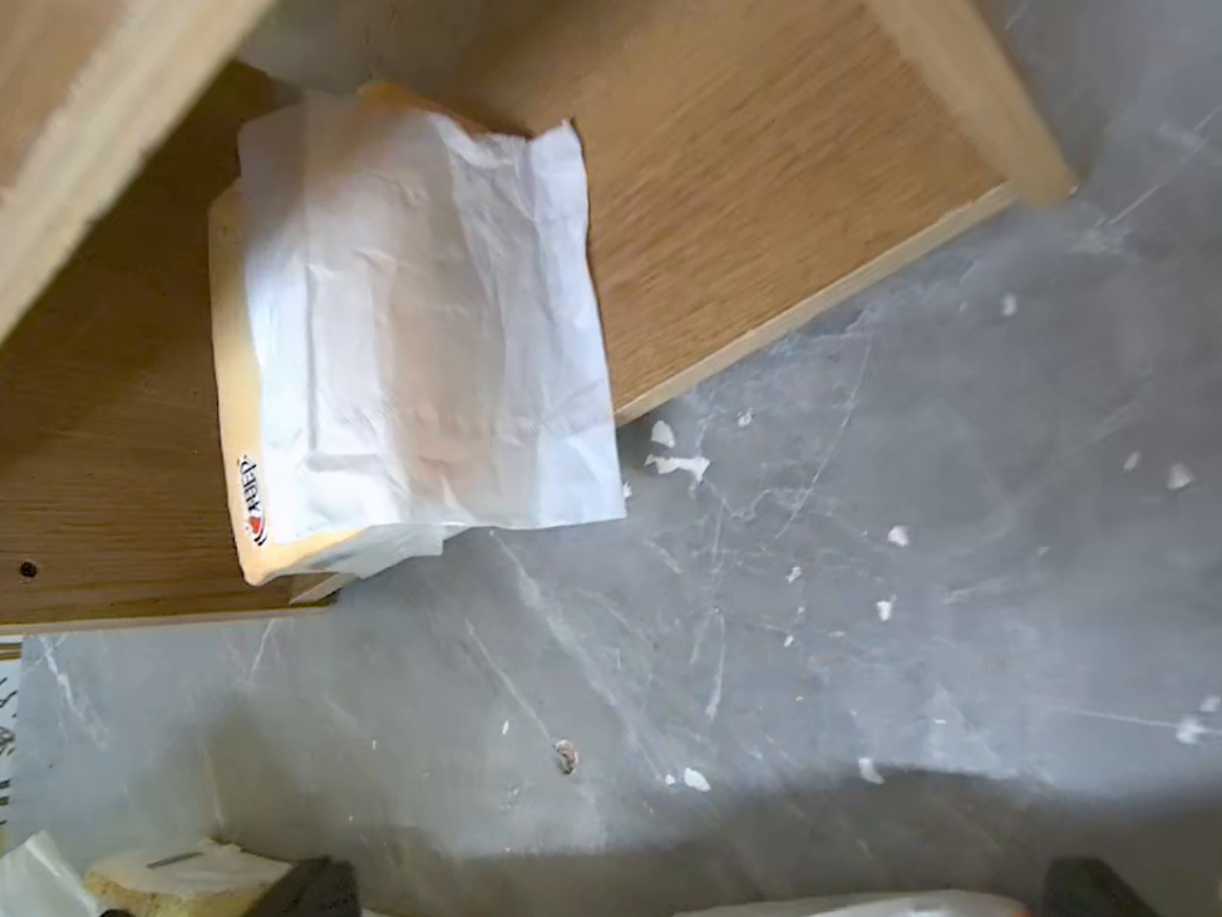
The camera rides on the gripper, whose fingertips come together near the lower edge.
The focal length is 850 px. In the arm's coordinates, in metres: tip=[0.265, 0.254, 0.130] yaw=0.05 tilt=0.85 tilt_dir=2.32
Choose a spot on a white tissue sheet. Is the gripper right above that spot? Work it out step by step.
White tissue sheet: pixel (420, 277)
Going straight down, the gripper lands at: (1008, 733)
Error right in the picture ≈ -0.136 m
Error up in the picture ≈ 0.108 m
Picture right, in the arm's axes = (cos(yaw), sin(yaw)) = (cos(0.05), sin(0.05)) = (0.999, 0.050)
Picture up, in the arm's axes = (-sin(yaw), cos(yaw)) = (-0.050, 0.999)
Move = error right × picture right + error up × picture up = -0.136 × (0.999, 0.050) + 0.108 × (-0.050, 0.999) = (-0.141, 0.101) m
New position = tip + move = (0.265, 0.254) + (-0.141, 0.101) = (0.124, 0.355) m
Distance to move = √((-0.141)² + 0.101²) = 0.173 m
Lined up (within 0.02 m)? 0.173 ≥ 0.02, so no
